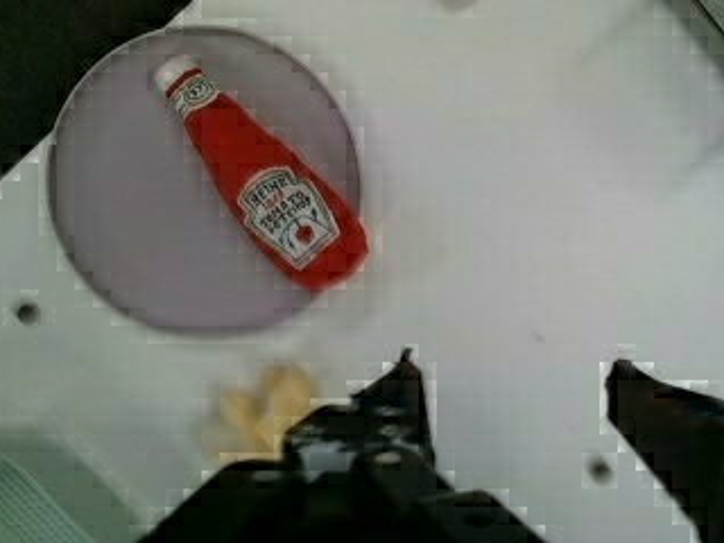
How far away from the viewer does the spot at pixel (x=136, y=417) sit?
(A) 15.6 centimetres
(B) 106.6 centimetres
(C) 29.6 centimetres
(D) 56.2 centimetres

D

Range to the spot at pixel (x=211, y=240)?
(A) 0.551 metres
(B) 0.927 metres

A

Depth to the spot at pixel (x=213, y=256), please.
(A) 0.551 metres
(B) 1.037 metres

A

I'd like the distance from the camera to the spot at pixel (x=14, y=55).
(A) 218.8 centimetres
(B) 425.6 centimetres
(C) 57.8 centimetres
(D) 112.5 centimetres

D

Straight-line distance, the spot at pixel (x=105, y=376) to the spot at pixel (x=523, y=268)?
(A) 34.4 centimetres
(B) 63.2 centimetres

A

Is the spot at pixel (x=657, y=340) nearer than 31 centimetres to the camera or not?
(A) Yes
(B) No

B

